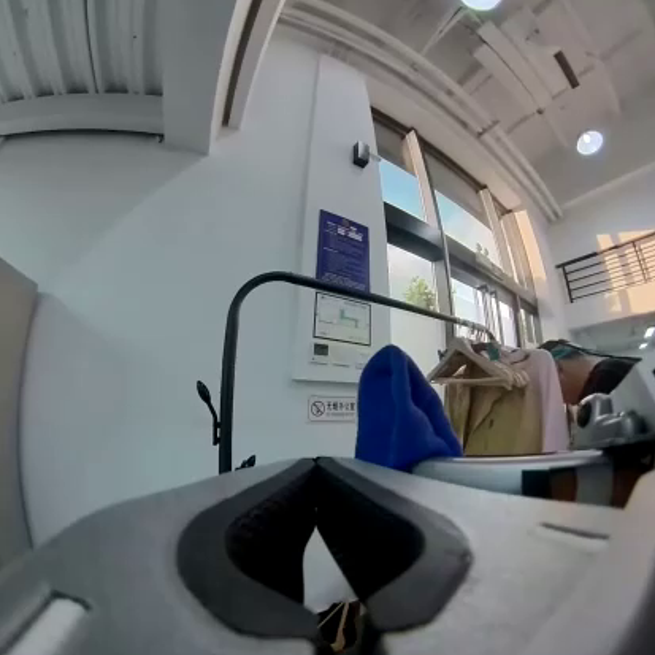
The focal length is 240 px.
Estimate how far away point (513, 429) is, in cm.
63.5
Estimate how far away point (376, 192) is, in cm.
133.8
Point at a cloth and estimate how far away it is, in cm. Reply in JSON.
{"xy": [400, 411], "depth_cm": 12.5}
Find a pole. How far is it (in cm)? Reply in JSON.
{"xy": [230, 371], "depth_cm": 43.5}
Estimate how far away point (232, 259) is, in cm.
93.5
